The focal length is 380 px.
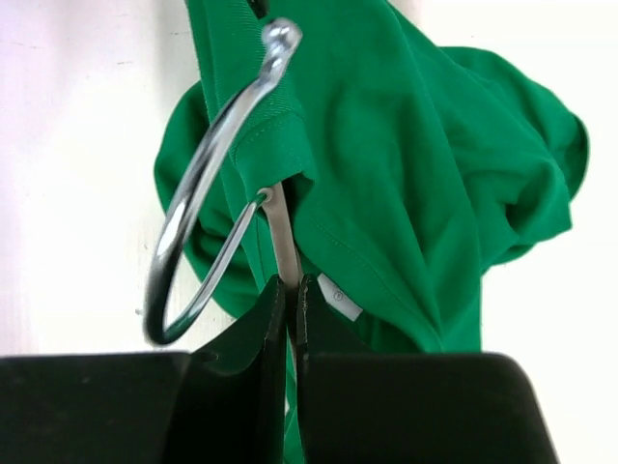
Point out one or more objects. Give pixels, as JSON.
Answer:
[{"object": "hanger", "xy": [281, 237]}]

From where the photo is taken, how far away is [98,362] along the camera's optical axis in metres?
0.034

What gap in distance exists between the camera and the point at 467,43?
287 mm

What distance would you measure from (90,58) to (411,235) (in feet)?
0.803

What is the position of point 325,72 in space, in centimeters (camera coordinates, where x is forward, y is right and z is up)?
(20.4, 0.8, 8.6)

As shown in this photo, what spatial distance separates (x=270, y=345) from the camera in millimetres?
82

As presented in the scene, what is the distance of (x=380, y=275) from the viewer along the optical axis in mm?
197

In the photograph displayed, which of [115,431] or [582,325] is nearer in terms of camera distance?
[115,431]

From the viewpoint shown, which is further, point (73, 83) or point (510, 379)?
point (73, 83)

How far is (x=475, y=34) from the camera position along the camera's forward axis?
0.946 ft

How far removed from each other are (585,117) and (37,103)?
1.306ft

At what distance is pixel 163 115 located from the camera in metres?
0.260

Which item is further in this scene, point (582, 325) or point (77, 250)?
point (582, 325)

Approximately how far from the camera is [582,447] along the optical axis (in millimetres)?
269

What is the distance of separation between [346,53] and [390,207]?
86 millimetres

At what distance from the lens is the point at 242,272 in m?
0.248

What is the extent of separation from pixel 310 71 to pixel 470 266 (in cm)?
13.9

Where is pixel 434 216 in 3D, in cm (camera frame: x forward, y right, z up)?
(20.9, 6.7, 1.0)
